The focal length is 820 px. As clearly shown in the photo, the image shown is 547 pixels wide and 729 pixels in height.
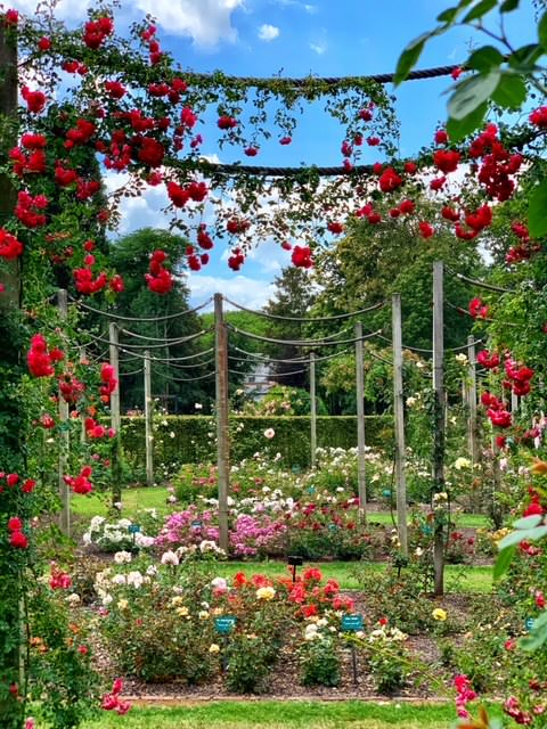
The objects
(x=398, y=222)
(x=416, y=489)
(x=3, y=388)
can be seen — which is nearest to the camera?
(x=3, y=388)

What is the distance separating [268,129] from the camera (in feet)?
9.98

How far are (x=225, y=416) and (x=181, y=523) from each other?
111 cm

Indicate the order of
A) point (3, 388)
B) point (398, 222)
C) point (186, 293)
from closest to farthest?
point (3, 388) < point (398, 222) < point (186, 293)

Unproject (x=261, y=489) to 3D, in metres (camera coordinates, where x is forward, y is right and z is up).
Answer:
(8.51, -0.12, -1.29)

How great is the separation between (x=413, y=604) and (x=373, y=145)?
114 inches

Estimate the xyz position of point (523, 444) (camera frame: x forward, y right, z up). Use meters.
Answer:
(3.48, 1.06, -0.34)

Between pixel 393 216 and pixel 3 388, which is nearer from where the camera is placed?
pixel 3 388

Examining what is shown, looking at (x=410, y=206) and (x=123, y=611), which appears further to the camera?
(x=123, y=611)

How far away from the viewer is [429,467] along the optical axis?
5.86 m

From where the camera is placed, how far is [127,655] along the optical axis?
3.98m

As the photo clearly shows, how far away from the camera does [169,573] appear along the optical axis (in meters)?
4.59

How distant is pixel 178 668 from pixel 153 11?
2.87 meters

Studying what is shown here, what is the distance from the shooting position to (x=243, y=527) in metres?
6.99

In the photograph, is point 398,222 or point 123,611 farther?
point 398,222

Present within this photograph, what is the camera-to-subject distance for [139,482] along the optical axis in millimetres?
12625

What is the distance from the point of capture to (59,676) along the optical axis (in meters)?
2.69

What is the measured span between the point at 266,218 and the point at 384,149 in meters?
0.50

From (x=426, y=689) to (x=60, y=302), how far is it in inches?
127

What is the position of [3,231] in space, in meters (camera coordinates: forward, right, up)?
(2.45, -0.80, 0.39)

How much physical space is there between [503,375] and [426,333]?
17564 mm

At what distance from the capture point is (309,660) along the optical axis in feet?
12.6

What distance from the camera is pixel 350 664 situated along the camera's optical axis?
4.11 meters
